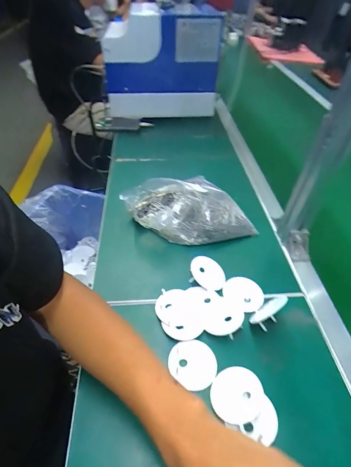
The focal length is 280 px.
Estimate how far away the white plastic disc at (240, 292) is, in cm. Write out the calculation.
Endpoints: (226, 280), (261, 306)
True size ~ 7.1 cm
Size in pixels = sqrt((261 - 226)**2 + (306 - 280)**2) = 44 px
Distance from the camera = focal length * true size / size in pixels = 280 * 7.1 / 44 = 45.2 cm
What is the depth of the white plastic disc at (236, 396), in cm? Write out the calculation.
Endpoints: (236, 366), (236, 425)
True size ~ 7.4 cm
Size in pixels = 425 - 366 = 59 px
Distance from the camera = focal length * true size / size in pixels = 280 * 7.4 / 59 = 35.1 cm
